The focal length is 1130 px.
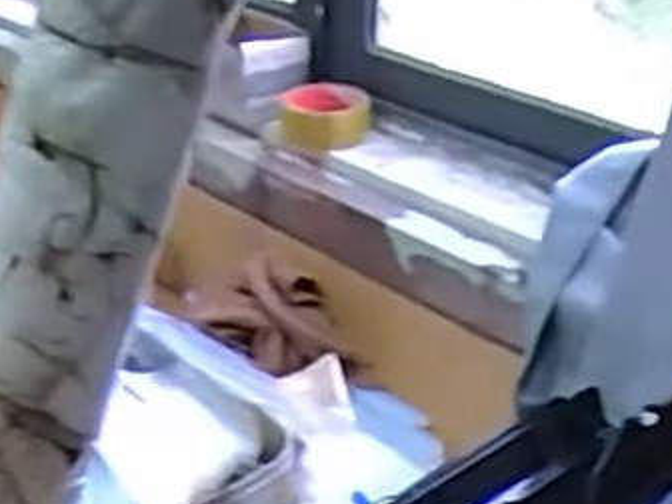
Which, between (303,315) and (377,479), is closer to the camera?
(377,479)

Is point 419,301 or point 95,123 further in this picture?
point 419,301

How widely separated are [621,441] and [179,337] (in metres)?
0.439

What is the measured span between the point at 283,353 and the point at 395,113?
0.872ft

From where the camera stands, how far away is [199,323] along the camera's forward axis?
1.078 m

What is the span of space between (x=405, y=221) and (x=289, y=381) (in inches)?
7.09

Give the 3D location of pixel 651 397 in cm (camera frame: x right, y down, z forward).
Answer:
(23.6, 10.9, 84.3)

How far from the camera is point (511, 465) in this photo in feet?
2.566

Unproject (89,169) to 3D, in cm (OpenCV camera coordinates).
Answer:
(-7.5, -2.5, 34.9)

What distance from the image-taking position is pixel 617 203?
86.3 centimetres

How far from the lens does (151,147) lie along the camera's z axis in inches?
14.10

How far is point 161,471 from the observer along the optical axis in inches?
36.45

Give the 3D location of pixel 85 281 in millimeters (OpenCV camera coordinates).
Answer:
(-78, 9, 356)

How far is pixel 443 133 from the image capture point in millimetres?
1113

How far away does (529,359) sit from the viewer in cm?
92.4

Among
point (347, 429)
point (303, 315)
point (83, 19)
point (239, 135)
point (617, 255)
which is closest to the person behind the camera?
point (83, 19)

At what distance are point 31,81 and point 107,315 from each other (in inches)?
2.95

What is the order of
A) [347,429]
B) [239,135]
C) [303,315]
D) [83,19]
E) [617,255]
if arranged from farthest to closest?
[239,135] > [303,315] > [347,429] > [617,255] > [83,19]

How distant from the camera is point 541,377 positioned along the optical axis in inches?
36.24

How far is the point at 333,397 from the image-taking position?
1.008 metres

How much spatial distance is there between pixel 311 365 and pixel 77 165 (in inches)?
27.66

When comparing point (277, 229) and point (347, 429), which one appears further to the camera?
point (277, 229)

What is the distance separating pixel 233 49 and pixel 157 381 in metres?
0.366
